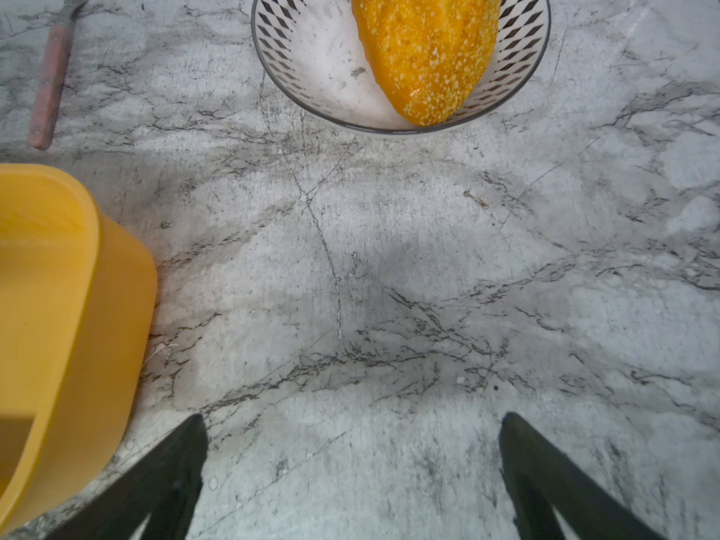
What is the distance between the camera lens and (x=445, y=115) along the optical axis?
0.626 ft

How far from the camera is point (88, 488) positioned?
16.6 cm

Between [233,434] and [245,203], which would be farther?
[245,203]

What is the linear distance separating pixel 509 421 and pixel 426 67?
0.170 metres

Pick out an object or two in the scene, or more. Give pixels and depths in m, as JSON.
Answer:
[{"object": "patterned bowl", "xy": [303, 69], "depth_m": 0.232}, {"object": "marble table", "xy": [542, 280], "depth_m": 0.193}]

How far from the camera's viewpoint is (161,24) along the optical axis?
0.274 m

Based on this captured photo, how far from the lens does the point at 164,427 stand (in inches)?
6.88

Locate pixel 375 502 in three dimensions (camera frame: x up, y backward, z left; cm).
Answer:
(-11.4, -16.2, -0.8)

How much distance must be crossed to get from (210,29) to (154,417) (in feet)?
0.987

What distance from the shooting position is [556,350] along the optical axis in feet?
0.594

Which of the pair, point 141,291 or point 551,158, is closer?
point 141,291

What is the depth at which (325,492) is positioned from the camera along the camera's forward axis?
16.4 centimetres

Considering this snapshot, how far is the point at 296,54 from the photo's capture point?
0.771 feet

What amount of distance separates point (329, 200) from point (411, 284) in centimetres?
8.0

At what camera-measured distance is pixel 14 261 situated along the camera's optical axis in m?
0.204

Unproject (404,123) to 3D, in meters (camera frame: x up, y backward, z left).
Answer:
(0.099, -0.217, -0.032)

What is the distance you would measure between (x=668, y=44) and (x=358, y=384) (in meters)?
0.350

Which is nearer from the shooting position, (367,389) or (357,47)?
(367,389)
